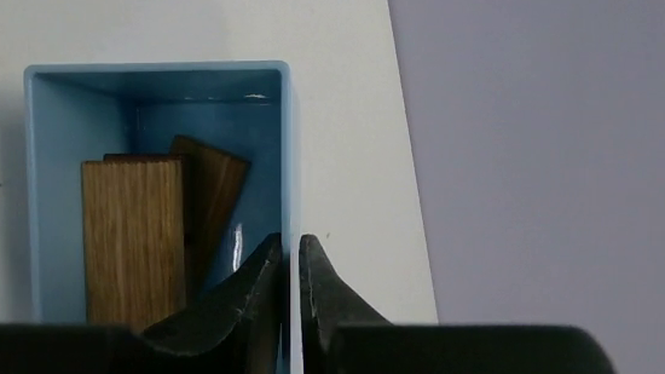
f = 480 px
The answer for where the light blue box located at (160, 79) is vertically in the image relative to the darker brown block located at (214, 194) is up.
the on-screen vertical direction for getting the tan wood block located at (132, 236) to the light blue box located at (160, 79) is up
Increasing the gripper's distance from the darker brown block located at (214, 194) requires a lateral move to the right.
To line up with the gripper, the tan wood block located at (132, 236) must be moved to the right in this image.
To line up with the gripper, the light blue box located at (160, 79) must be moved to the right in this image.
